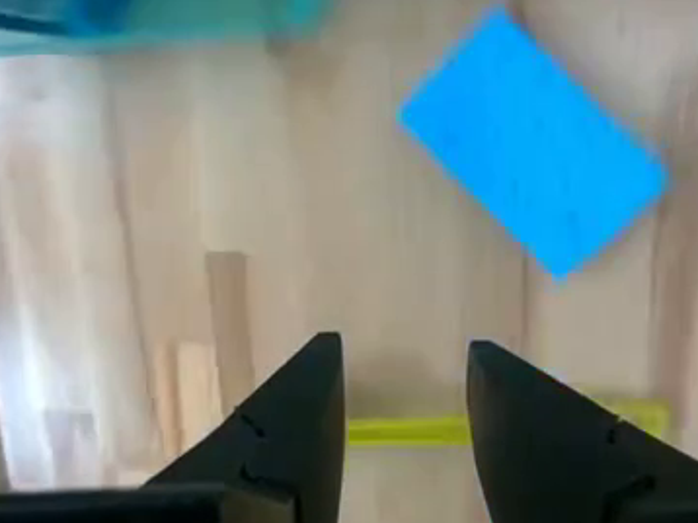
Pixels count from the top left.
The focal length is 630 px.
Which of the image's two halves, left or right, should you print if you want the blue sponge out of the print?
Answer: Left
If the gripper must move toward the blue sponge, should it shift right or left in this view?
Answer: Right
